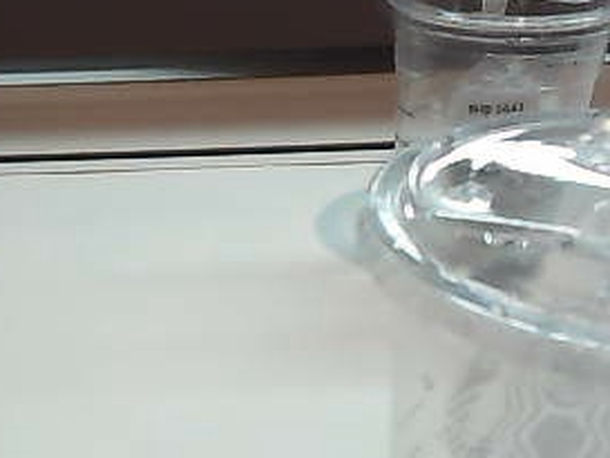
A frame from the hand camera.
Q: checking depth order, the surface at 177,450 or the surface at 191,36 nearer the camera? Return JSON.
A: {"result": "surface at 177,450"}
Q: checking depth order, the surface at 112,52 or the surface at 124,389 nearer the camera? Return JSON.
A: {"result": "surface at 124,389"}
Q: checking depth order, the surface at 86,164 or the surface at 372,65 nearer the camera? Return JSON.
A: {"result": "surface at 86,164"}
